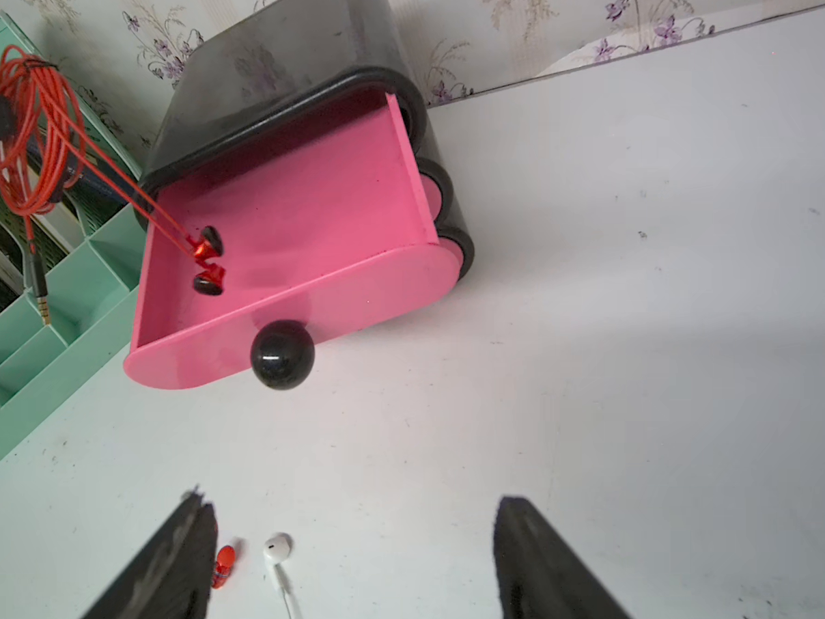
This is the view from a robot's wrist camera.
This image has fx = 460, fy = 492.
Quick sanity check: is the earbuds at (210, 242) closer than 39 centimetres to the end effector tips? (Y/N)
Y

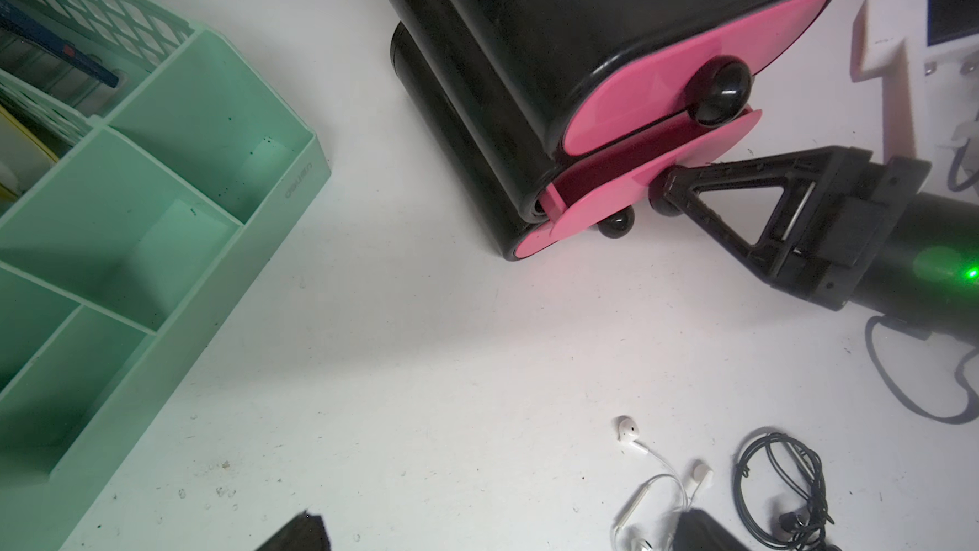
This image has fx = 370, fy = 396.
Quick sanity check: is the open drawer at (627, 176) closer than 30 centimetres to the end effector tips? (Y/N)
Y

